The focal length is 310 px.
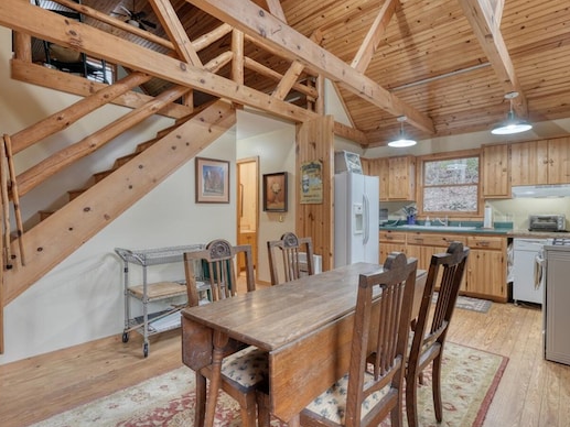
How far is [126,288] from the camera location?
3140 millimetres

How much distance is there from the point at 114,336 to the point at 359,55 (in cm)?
375

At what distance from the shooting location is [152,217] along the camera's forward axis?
3.39m

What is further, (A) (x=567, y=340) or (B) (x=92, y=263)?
(B) (x=92, y=263)

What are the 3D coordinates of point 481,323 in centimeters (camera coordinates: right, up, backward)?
(219, -122, -329)

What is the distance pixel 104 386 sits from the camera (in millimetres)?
2323

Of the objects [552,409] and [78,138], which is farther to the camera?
[78,138]

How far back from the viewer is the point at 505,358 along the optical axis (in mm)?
2498

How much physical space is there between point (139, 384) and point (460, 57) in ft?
16.3

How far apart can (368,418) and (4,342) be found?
2.94m

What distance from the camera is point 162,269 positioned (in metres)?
3.49

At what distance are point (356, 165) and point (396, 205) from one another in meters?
1.57

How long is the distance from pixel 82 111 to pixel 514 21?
4507 millimetres

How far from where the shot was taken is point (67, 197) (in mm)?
3108

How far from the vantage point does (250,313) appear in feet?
4.82

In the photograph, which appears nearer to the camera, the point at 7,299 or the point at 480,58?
the point at 7,299

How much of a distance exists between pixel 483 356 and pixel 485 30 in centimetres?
268

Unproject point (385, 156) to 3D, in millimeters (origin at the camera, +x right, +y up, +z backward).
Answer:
(1859, 1043, -5610)

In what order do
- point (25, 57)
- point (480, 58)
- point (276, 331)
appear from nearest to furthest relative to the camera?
point (276, 331) → point (25, 57) → point (480, 58)

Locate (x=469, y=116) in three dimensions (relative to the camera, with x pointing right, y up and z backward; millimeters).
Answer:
(2888, 1526, -4678)

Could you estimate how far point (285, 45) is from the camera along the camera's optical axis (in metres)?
2.39

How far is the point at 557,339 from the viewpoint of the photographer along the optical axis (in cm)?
239

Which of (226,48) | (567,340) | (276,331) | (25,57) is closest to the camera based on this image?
(276,331)
